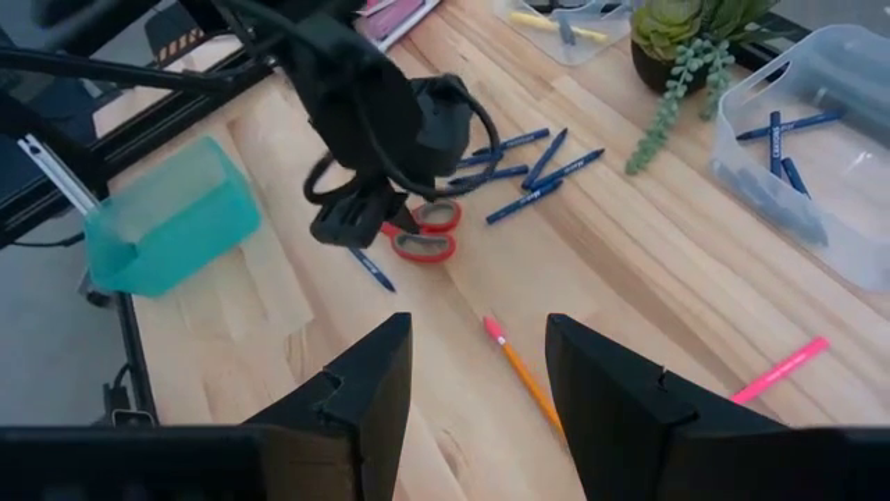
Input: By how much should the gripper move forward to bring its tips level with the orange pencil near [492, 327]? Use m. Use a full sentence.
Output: Along the tool axis, the orange pencil near [492, 327] sits beyond the tool tip by 0.266 metres.
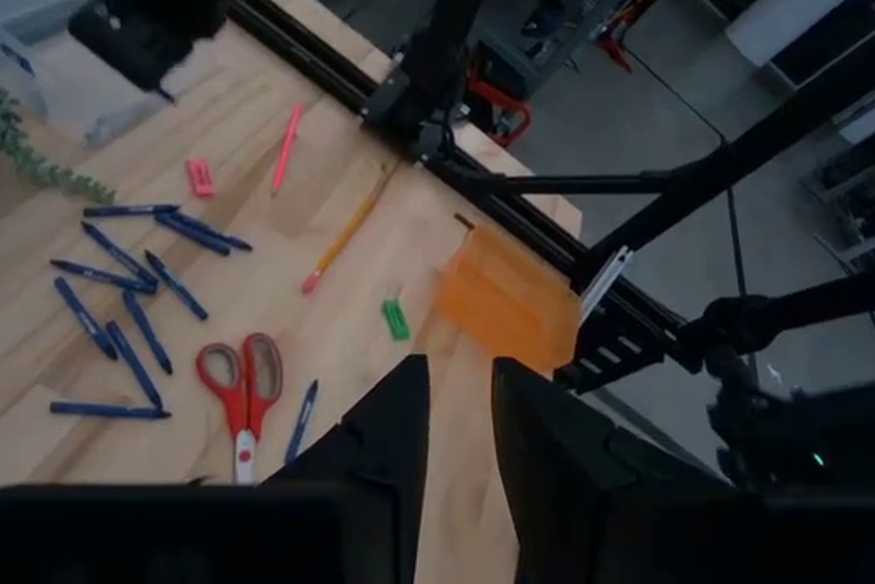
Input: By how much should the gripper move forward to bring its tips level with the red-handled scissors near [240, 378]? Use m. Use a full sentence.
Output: Along the tool axis, the red-handled scissors near [240, 378] sits beyond the tool tip by 0.345 metres.
